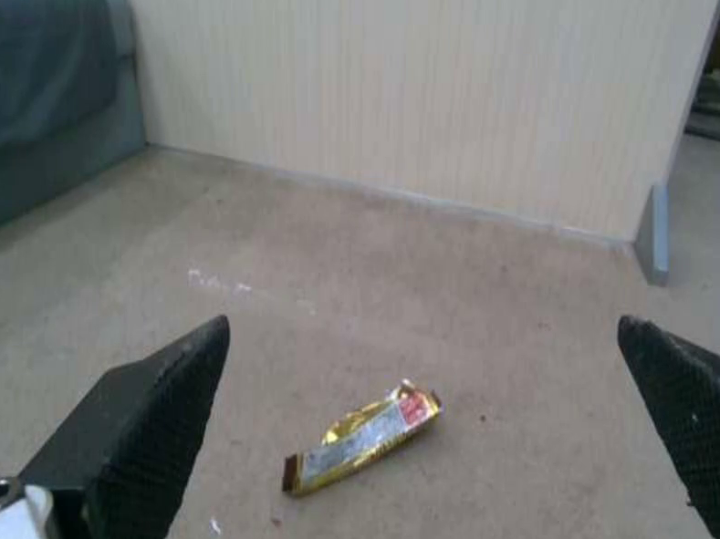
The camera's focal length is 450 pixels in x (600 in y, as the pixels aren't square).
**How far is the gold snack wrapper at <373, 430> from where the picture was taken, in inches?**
Roughly 19.5 inches.

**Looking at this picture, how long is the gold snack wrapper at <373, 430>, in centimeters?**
Roughly 19.1 centimeters.

